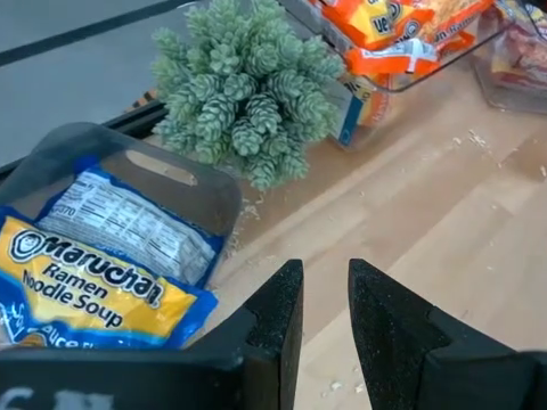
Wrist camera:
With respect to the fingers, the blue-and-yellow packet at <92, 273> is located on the left.
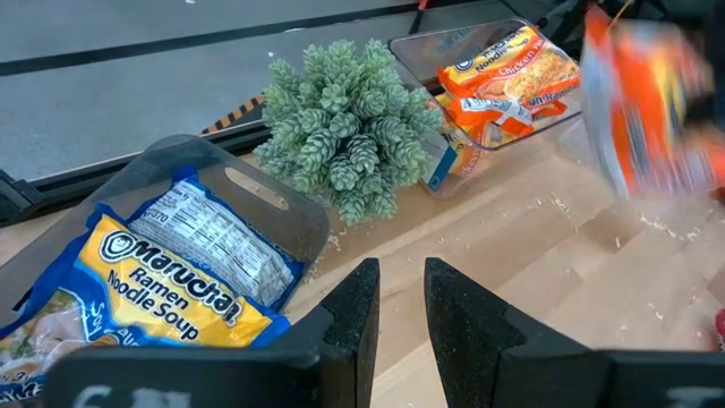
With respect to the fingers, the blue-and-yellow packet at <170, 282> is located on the left.
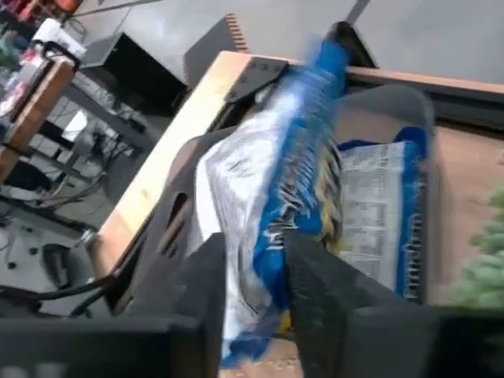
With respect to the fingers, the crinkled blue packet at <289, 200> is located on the right.
